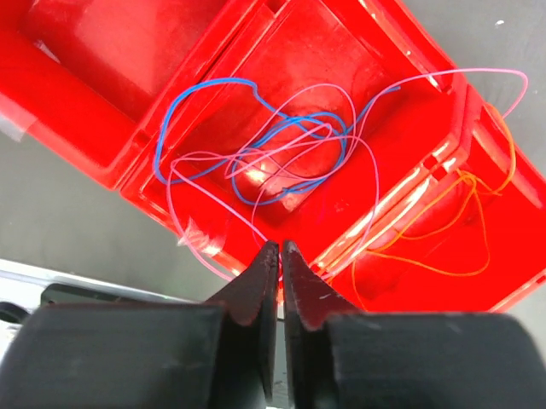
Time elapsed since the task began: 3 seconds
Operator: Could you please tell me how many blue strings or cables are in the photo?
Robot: One
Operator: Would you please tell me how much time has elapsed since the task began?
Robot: 3 seconds have elapsed since the task began.
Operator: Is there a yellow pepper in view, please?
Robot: No, there isn't.
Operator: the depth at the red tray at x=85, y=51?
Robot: 9 inches
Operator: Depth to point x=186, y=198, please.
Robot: 8 inches
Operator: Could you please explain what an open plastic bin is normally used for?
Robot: It is normally used for holding, sorting and storing items.
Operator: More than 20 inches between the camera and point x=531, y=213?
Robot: No
